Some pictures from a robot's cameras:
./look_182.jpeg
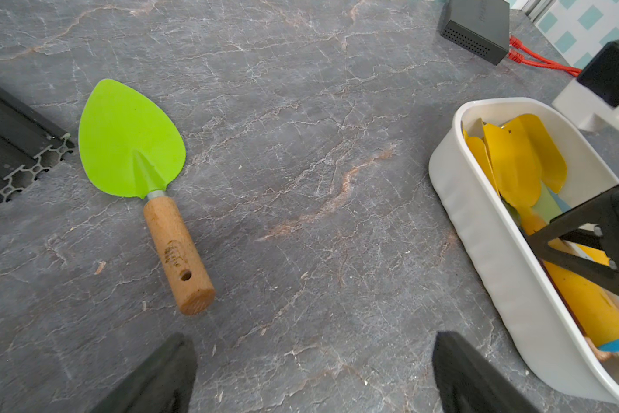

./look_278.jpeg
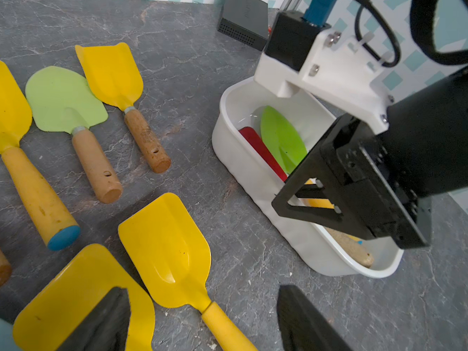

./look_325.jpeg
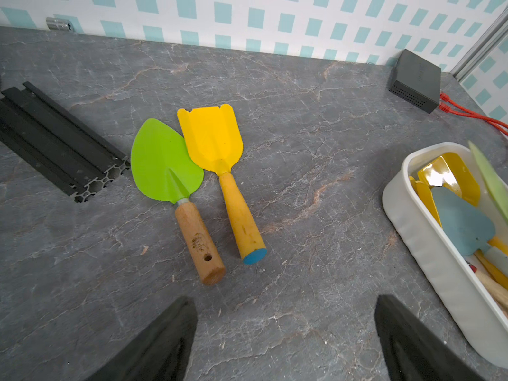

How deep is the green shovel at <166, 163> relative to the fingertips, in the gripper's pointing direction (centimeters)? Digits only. 17.8
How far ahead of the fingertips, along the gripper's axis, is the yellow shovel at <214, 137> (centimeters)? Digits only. 21.9
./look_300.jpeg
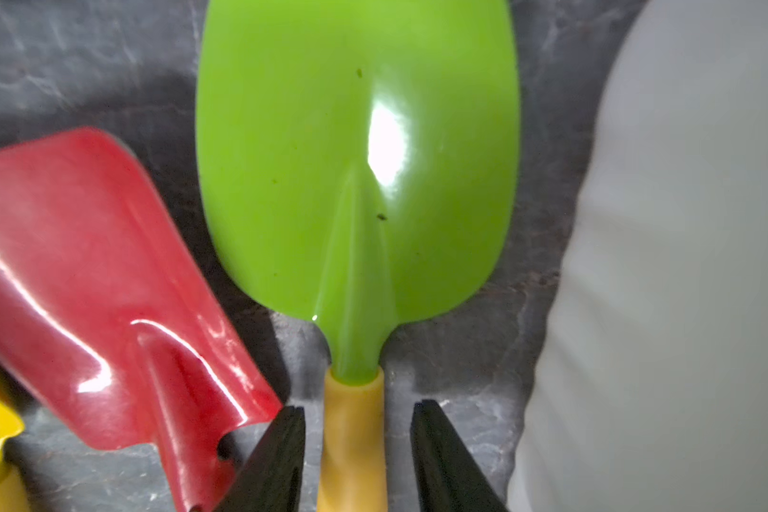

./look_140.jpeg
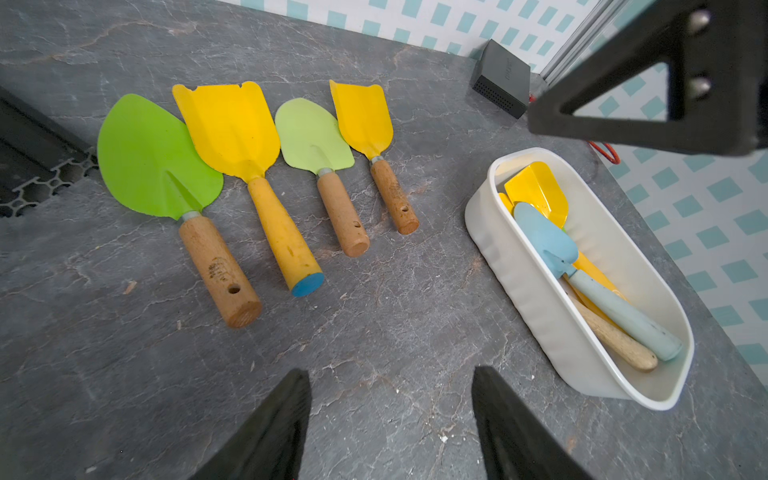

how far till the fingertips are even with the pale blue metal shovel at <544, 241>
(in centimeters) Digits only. 22.3
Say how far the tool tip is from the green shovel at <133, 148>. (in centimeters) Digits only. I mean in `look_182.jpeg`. 21.9
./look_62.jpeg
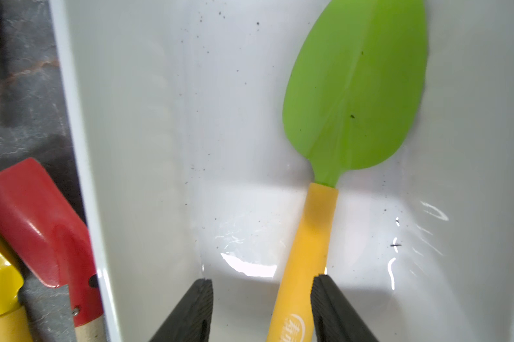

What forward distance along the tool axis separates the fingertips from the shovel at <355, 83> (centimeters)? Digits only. 6.6
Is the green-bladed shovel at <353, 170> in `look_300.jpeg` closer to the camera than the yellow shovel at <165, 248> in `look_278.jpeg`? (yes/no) yes
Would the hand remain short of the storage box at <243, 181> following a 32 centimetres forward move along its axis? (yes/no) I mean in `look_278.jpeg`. no
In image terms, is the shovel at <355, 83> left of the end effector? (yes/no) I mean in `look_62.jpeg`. no
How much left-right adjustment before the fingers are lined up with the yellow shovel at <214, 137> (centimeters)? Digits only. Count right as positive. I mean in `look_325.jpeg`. -9.0
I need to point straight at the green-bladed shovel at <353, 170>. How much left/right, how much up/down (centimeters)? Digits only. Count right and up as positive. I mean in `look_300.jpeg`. (-0.2, 7.0)
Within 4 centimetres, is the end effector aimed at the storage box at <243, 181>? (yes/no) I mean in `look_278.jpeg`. no
